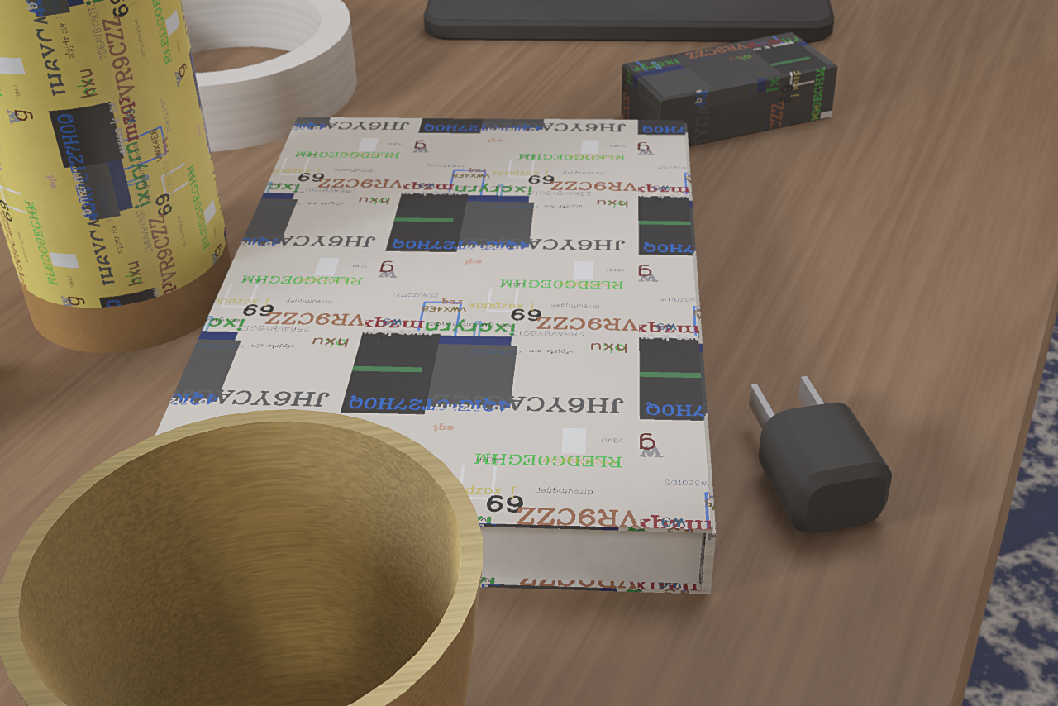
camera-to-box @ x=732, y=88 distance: 42.7 cm.
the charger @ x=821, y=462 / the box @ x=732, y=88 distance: 18.3 cm.
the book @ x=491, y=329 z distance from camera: 32.2 cm.
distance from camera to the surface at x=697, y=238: 38.9 cm.
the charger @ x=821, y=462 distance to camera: 28.1 cm.
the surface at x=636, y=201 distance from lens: 37.0 cm.
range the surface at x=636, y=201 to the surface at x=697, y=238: 2.9 cm.
